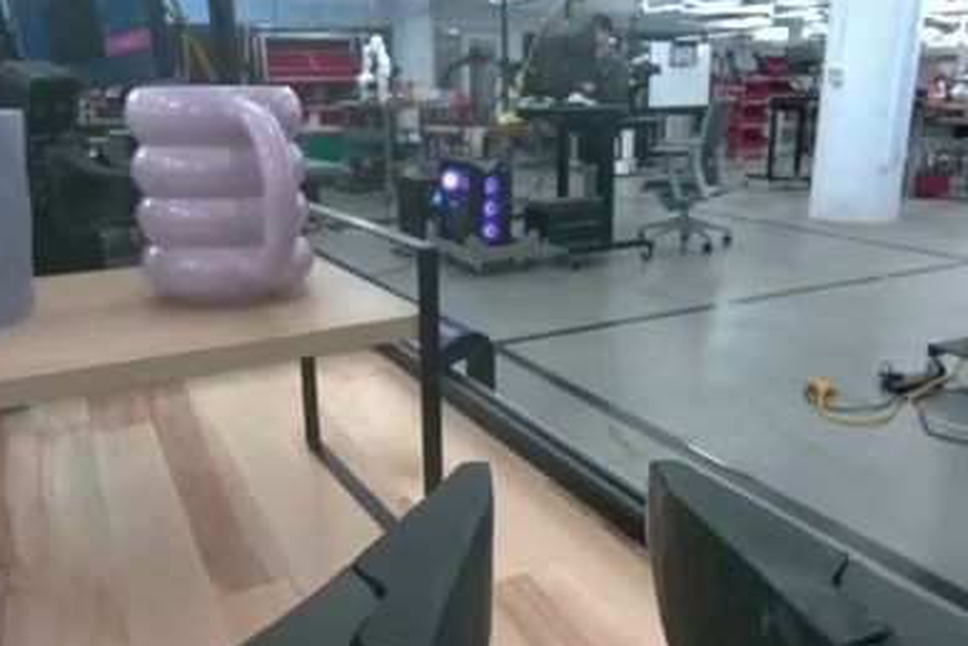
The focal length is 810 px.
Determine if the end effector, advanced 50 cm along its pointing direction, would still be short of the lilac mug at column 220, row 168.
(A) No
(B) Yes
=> (A) No
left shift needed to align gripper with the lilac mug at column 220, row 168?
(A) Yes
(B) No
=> (A) Yes
